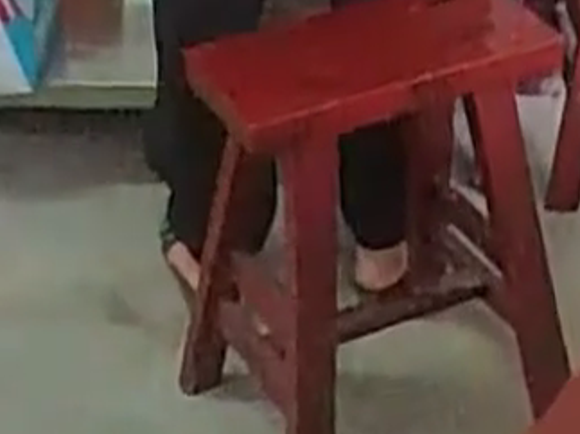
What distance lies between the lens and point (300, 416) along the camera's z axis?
149.4cm

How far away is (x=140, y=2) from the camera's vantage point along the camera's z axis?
2040 mm

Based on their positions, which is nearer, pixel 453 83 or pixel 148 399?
pixel 453 83

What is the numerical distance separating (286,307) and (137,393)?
0.894 ft

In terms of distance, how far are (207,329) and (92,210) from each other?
1.185 ft

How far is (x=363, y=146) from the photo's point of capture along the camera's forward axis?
1.427m

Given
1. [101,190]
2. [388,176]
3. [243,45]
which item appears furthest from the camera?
[101,190]

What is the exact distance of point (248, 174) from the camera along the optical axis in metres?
1.450

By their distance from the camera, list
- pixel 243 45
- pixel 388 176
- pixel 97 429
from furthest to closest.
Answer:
pixel 97 429
pixel 388 176
pixel 243 45

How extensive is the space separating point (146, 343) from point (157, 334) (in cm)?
1.9

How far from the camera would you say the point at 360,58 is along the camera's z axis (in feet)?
3.969

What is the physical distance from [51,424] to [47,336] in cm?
18.2

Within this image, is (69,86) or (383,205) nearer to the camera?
(383,205)

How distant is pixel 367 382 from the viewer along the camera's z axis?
5.289ft

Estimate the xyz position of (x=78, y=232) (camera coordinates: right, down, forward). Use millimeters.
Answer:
(-305, 23, 1916)

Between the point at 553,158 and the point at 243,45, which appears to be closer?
the point at 243,45

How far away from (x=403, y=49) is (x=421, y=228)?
0.352 metres

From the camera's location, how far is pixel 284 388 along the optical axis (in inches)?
63.72

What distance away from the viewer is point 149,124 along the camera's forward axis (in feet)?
6.314

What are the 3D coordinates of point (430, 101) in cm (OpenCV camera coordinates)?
(13.8, -11.3, 128.2)

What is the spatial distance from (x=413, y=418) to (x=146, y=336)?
1.324ft

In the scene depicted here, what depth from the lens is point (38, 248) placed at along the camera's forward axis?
191.8 centimetres

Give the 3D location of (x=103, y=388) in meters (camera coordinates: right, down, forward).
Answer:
(-0.246, 0.227, 1.744)
